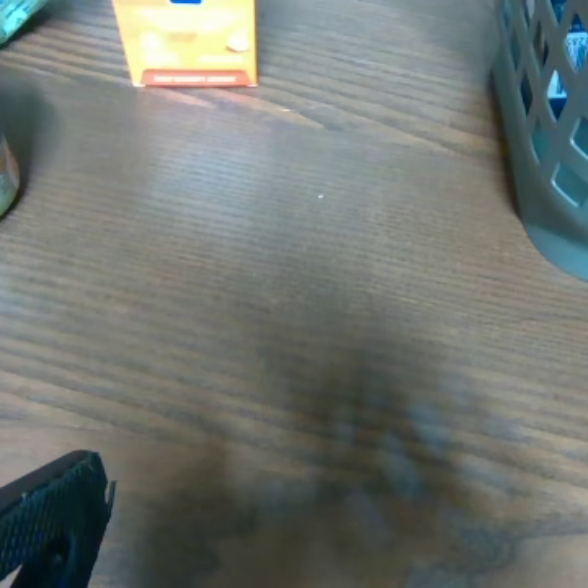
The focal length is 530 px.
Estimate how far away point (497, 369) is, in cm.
22.4
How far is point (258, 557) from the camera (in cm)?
17.3
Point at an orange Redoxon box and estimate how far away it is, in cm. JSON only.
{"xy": [188, 38], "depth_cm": 27.0}
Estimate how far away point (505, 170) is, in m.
0.293
